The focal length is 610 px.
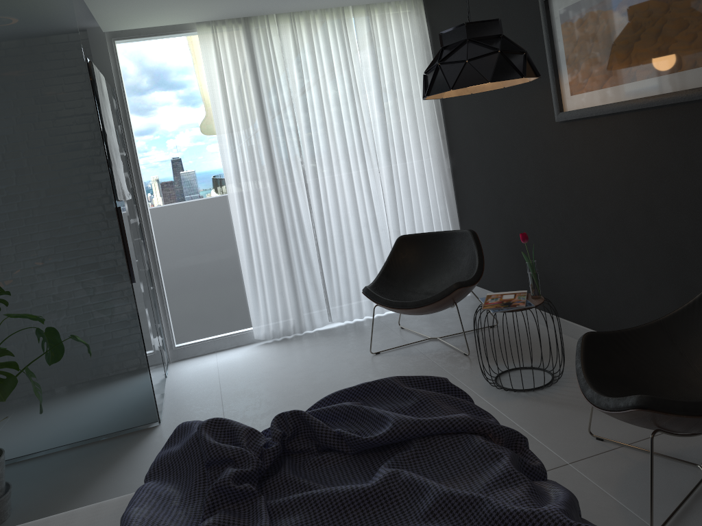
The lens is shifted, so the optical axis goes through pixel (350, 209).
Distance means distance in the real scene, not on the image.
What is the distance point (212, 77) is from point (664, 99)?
311 centimetres

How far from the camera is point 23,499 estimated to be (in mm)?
2855

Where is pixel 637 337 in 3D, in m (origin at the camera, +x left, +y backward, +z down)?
(-1.18, -2.49, 0.53)

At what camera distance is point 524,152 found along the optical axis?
392 cm

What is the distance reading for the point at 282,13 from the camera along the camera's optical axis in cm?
466

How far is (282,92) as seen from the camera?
466cm

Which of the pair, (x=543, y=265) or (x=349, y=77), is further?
(x=349, y=77)

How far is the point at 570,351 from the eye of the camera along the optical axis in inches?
140

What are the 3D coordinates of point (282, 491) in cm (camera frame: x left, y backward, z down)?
(18, -157, 73)

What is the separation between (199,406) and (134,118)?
219cm

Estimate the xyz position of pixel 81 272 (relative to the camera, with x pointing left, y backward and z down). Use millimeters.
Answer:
(1482, -3335, 349)

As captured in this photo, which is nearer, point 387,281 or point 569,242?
point 569,242

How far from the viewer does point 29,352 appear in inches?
129

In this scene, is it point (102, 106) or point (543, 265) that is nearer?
point (102, 106)

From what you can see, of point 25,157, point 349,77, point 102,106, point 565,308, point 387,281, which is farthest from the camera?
point 349,77

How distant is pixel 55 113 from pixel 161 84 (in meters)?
1.40

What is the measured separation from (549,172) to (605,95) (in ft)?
2.37

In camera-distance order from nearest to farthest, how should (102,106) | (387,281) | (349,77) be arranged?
(102,106), (387,281), (349,77)

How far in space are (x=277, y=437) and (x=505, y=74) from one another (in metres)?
1.95

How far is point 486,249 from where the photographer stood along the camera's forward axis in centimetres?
471

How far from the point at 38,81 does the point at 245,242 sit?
6.30ft

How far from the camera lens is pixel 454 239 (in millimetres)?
4342

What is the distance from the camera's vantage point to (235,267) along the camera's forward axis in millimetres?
4787
